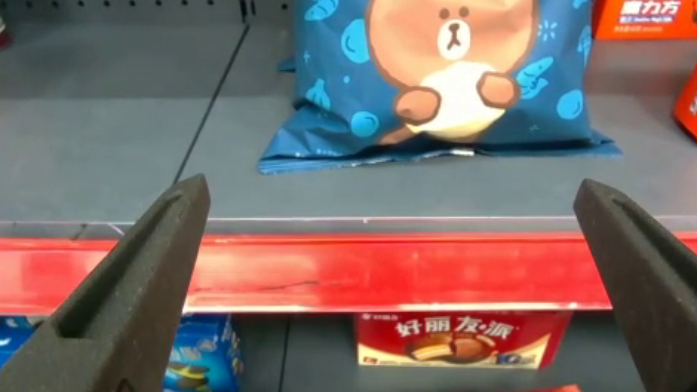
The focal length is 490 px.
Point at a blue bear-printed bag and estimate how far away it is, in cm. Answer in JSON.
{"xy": [444, 24], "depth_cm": 23.4}
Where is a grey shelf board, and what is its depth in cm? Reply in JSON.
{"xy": [331, 388], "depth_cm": 54.8}
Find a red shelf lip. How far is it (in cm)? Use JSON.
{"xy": [522, 269], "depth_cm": 24.0}
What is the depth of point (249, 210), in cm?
24.8
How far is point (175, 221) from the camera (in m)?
0.102
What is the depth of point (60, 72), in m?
0.381
